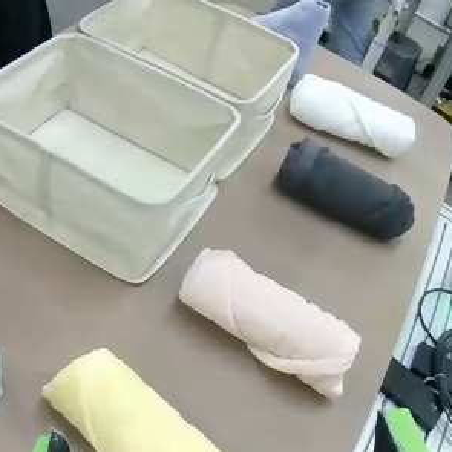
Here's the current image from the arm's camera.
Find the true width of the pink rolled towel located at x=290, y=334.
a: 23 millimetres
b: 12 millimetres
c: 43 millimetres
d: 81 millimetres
d
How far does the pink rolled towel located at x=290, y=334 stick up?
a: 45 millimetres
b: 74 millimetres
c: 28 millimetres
b
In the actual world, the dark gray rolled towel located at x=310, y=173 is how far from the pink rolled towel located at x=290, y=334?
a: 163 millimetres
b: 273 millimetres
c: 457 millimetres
b
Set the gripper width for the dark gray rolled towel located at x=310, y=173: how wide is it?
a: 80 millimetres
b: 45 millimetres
a
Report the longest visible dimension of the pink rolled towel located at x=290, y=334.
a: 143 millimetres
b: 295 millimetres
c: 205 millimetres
c
